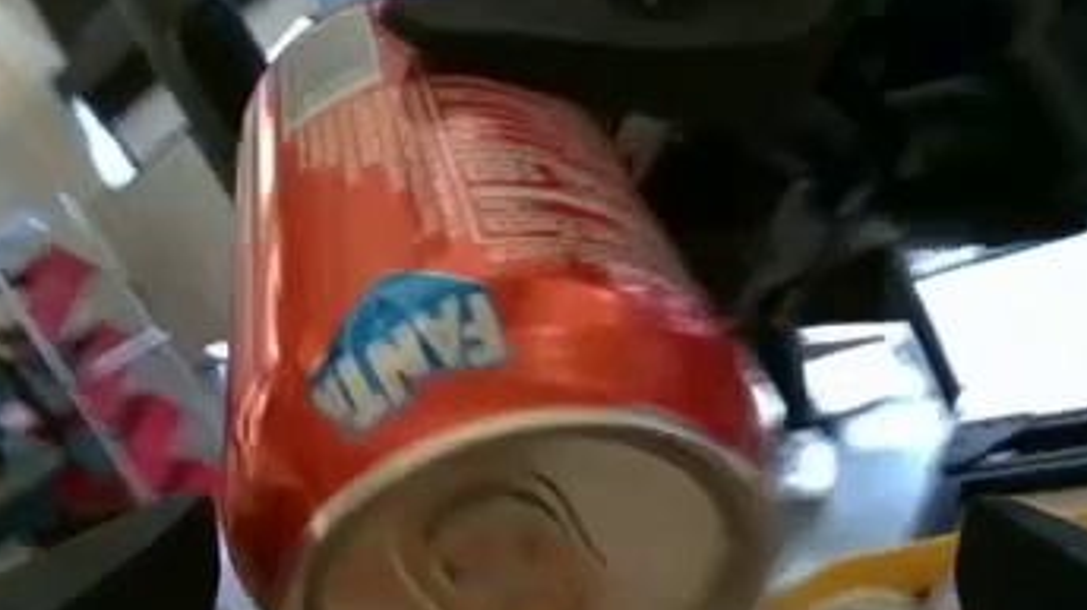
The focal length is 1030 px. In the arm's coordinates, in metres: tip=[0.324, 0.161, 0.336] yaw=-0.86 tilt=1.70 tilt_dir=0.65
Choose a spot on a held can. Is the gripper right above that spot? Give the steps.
Held can: at (472, 374)
Spot straight below the gripper: (558, 545)
Gap right in the picture: about 0.001 m
Gap up in the picture: about -0.003 m
Picture right, in the arm's axes = (cos(yaw), sin(yaw)) = (cos(-0.86), sin(-0.86)) = (0.652, -0.758)
Picture up, in the arm's axes = (-sin(yaw), cos(yaw)) = (0.758, 0.652)
Move = gap right * picture right + gap up * picture up = 0.001 * (0.652, -0.758) + (-0.003) * (0.758, 0.652) = (-0.002, -0.003) m
Goal = tip + move = (0.324, 0.161) + (-0.002, -0.003) = (0.322, 0.158) m
Distance to move = sqrt((-0.002)^2 + (-0.003)^2) = 0.004 m
Lined up (within 0.02 m)? 0.004 < 0.02, so yes
